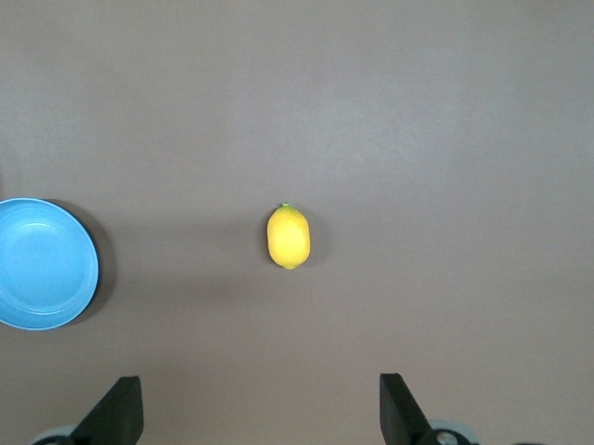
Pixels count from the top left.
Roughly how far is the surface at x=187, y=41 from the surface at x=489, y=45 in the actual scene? 42.2 cm.
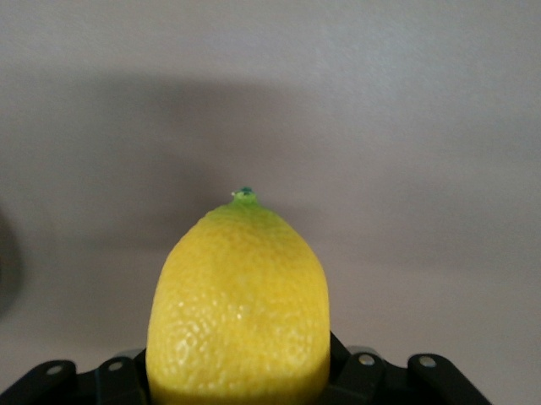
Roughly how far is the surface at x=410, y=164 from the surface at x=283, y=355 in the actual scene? 21.2 cm.
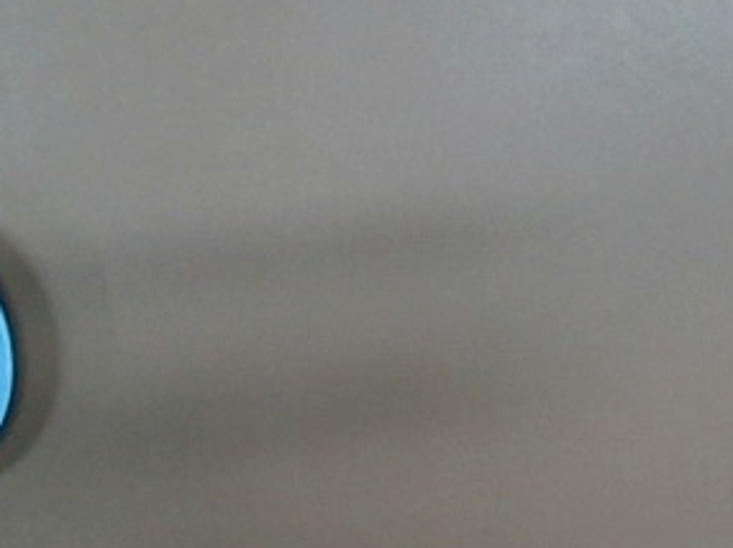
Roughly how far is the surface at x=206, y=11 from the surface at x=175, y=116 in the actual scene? 6.5 cm.
